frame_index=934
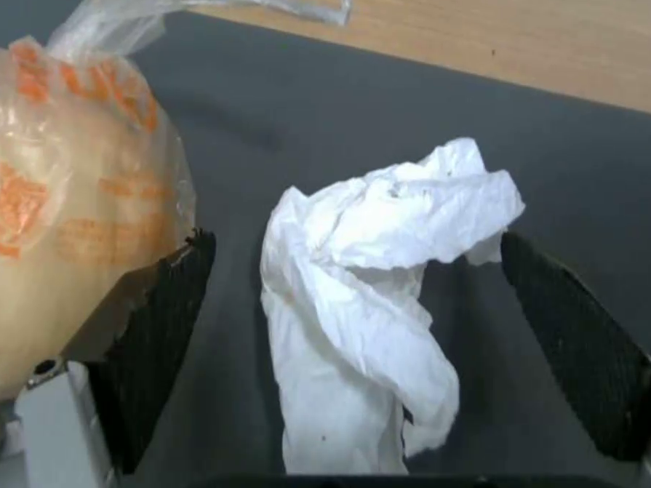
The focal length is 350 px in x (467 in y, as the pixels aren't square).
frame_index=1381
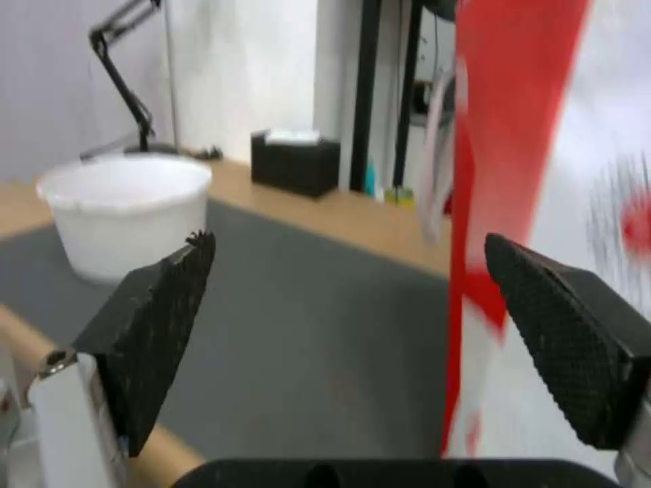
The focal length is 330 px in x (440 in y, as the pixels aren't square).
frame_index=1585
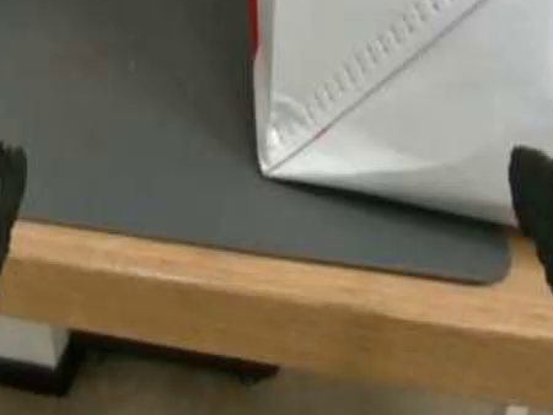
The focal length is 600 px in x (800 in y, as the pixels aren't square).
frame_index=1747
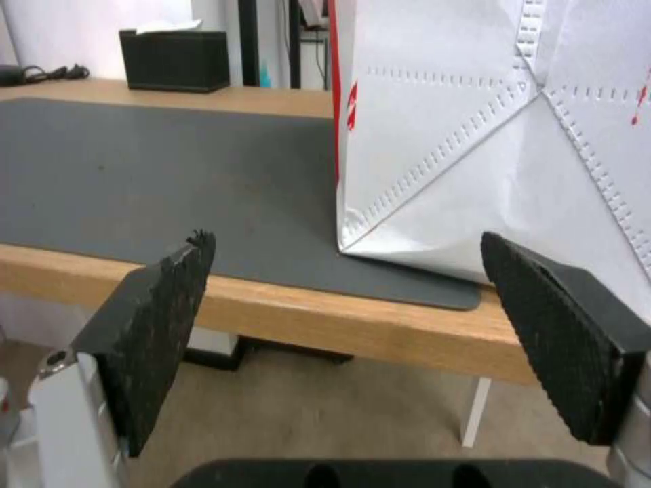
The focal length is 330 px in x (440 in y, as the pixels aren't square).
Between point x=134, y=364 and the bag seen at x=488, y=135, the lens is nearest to point x=134, y=364.
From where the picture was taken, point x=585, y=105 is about 18.9 cm away.
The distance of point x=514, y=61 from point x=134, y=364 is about 22.2 cm.
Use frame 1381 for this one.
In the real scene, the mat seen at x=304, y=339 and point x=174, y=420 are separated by 16.1 cm, point to point.
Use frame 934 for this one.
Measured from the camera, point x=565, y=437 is 12.0 cm away.
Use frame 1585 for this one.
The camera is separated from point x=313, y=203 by 27.5 cm.
